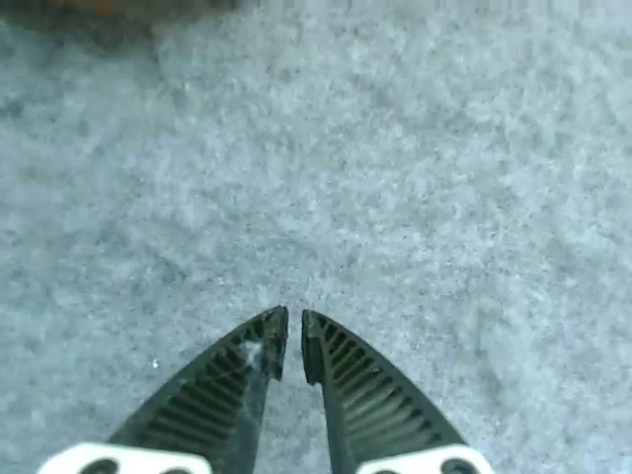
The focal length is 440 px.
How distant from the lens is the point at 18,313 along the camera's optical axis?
4.62 inches

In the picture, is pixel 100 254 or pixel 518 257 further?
pixel 518 257

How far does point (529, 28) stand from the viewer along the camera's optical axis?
151 mm

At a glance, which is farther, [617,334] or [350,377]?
[617,334]

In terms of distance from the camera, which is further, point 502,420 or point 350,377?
point 502,420

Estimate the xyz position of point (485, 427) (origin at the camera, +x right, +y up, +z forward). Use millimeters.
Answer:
(49, -58, 137)

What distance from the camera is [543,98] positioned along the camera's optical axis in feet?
0.491

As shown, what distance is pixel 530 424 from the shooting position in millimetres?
140

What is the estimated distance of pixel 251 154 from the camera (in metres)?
0.131

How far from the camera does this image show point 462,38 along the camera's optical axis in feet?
0.479

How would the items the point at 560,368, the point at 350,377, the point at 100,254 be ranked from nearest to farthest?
the point at 350,377, the point at 100,254, the point at 560,368

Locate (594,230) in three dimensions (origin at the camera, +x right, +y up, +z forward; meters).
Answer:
(0.089, 0.002, 0.149)

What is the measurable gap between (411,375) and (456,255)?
0.130 ft

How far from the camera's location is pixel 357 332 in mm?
133

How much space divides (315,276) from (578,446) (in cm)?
10.1

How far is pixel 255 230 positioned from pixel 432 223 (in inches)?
2.16

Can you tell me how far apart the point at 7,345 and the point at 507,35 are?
17.6cm

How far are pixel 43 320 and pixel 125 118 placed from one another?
2.32 inches

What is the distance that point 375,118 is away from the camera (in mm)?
139

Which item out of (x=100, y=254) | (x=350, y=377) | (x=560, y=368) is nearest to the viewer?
(x=350, y=377)

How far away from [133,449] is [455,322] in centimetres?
9.7

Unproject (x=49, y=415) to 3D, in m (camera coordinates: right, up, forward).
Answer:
(-0.073, -0.047, 0.117)

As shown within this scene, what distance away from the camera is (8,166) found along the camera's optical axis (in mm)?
120
